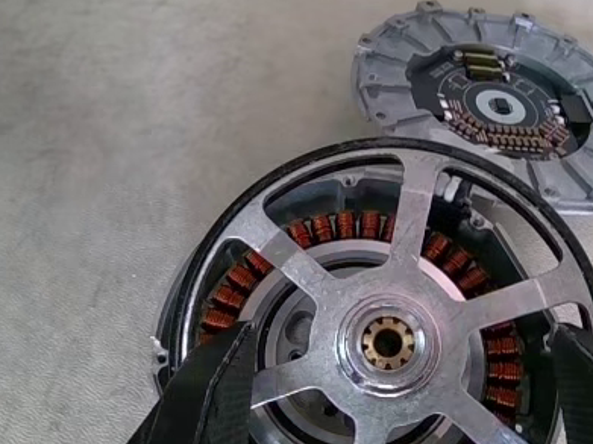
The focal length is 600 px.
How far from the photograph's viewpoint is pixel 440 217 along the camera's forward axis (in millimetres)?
143

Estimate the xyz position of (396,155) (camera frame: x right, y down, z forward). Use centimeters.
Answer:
(2.2, -1.5, 13.3)

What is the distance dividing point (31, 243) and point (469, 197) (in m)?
0.127

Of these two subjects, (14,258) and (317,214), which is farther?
(14,258)

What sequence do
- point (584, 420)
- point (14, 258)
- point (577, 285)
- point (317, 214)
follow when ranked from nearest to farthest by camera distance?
point (584, 420) < point (577, 285) < point (317, 214) < point (14, 258)

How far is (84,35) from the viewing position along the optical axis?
216mm

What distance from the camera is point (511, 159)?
0.156 meters

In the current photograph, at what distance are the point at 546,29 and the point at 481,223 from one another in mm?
101

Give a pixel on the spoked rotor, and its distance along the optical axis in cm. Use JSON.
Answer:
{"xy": [384, 347], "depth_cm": 11.5}

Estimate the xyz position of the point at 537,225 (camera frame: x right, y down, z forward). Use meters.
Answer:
(0.051, 0.001, 0.123)

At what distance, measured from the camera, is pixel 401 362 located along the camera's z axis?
0.372ft

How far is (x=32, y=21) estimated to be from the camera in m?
0.219

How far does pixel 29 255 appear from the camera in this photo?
17.9cm

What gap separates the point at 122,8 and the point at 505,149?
146 mm

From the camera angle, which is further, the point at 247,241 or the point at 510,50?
the point at 510,50

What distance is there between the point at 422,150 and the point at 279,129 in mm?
73

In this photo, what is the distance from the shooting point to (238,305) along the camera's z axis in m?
0.128

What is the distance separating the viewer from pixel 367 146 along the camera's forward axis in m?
0.135
